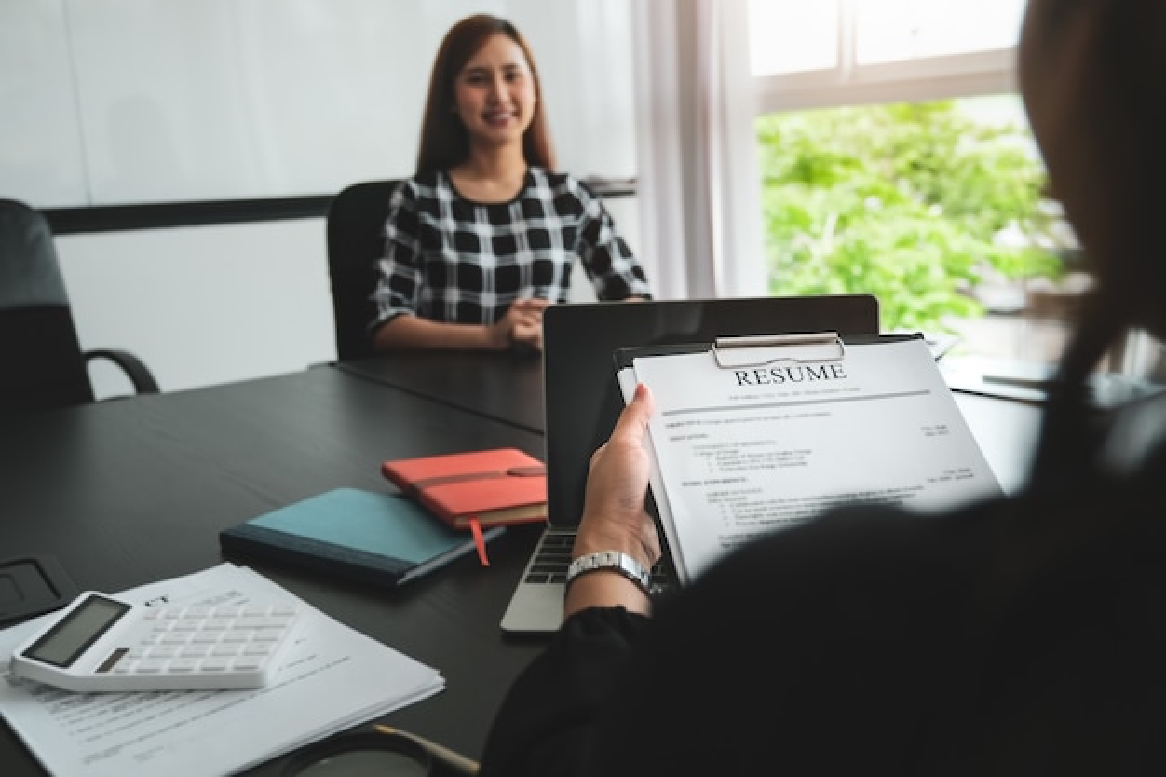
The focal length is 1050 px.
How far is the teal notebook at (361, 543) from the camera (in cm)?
103.7
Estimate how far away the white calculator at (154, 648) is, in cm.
81.6
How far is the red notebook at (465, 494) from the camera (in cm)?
111.7
